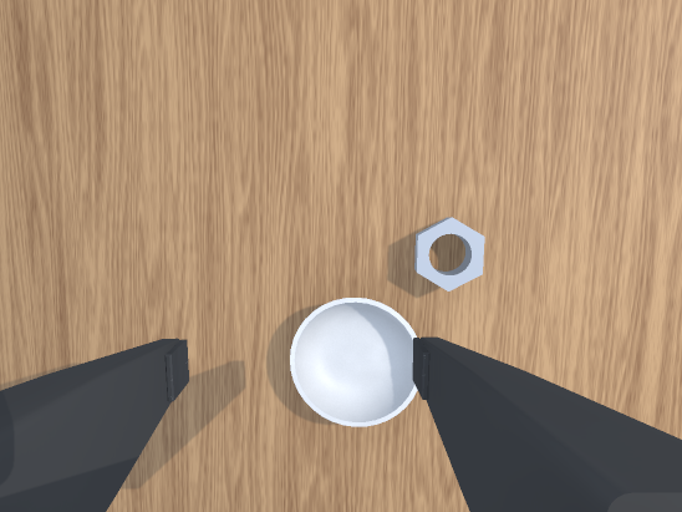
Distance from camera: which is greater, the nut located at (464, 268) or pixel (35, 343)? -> Comparing pixel (35, 343) and the nut located at (464, 268), the more distant object is pixel (35, 343).
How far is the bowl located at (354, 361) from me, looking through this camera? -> The bowl located at (354, 361) is at a depth of 29.2 centimetres.
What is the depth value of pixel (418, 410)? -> The camera's distance to pixel (418, 410) comes out to 29.5 centimetres.
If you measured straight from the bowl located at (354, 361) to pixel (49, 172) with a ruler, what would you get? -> The straight-line distance between the bowl located at (354, 361) and pixel (49, 172) is 25.0 centimetres.
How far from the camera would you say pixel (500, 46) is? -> The z-distance from the camera to pixel (500, 46) is 27.1 centimetres.
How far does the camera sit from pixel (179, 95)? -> Pixel (179, 95) is at a depth of 29.3 centimetres.
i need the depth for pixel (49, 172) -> Relative to the camera, pixel (49, 172) sits at a depth of 30.7 centimetres.
